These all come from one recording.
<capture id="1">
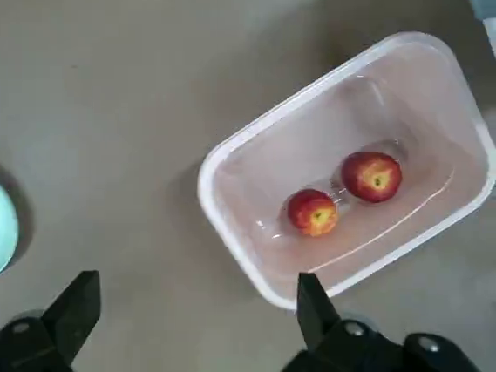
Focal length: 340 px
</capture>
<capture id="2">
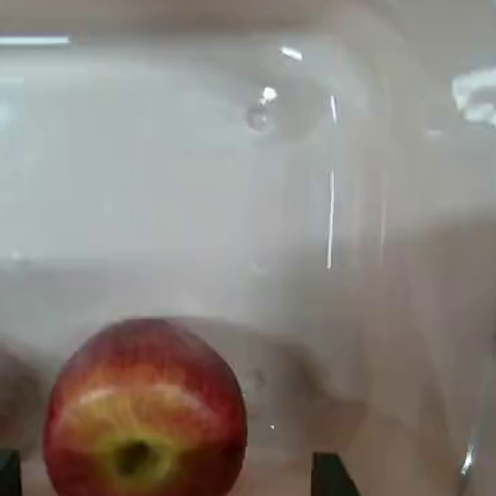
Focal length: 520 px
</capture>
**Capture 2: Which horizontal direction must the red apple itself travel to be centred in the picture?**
right

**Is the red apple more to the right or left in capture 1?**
right

